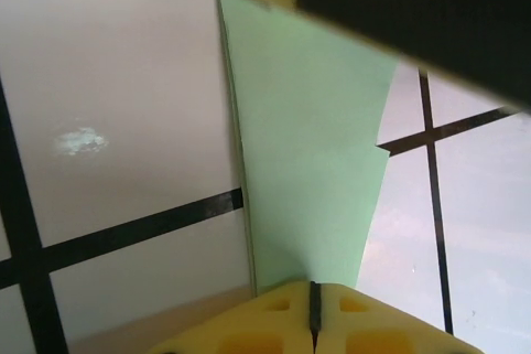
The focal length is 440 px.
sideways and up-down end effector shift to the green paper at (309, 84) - left 0.1 inches and up 1.6 inches
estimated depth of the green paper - 3.8 inches
